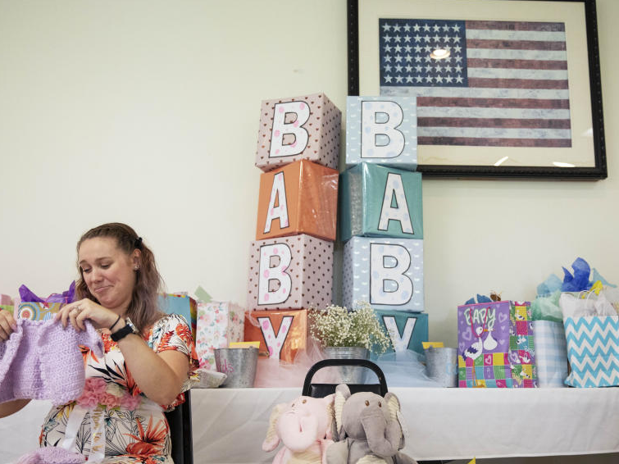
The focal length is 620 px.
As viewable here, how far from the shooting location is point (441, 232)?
2.99 meters

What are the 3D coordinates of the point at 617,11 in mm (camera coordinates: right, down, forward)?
(1634, -1172, 3252)

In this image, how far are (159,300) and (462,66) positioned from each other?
1.89 metres

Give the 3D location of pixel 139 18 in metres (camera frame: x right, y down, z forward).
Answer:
(-0.85, -1.07, 3.19)

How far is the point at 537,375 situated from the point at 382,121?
1227 millimetres

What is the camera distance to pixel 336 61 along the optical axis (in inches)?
124

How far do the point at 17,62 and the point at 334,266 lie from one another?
185 cm

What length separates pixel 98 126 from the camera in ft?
10.1

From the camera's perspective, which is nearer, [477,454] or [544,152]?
[477,454]

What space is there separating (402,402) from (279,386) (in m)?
0.46

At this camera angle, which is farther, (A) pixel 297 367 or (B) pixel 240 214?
(B) pixel 240 214

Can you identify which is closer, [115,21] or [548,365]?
[548,365]

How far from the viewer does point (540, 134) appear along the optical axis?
303 centimetres

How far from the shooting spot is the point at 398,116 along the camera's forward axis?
8.87 feet

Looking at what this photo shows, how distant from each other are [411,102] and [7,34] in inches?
79.3

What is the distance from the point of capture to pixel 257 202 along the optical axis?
299 cm

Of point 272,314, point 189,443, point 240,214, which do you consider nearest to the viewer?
point 189,443

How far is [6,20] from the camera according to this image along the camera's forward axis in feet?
10.4

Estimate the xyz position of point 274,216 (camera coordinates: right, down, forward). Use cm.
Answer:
(-15, -7, 269)

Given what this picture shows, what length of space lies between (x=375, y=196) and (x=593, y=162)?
120 centimetres

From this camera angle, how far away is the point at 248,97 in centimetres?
311

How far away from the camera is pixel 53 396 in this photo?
1.50m

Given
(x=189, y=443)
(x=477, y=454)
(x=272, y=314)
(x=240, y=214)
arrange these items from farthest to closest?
1. (x=240, y=214)
2. (x=272, y=314)
3. (x=477, y=454)
4. (x=189, y=443)
